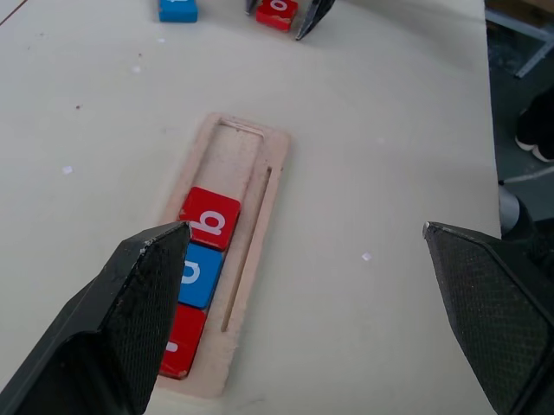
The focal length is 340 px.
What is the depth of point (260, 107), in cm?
24.1
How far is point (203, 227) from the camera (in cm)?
19.1
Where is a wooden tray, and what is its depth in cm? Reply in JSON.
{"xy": [235, 160], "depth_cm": 21.8}
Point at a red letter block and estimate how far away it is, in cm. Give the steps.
Location: (210, 212)
Endpoints: (181, 209), (234, 227)
Apparent size = sqrt((234 - 181)^2 + (227 - 209)^2) = 56 px
Real size ≈ 3.2 cm
Distance = focal length * real size / apparent size = 340 * 3.2 / 56 = 19.4 cm
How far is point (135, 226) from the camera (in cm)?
18.7
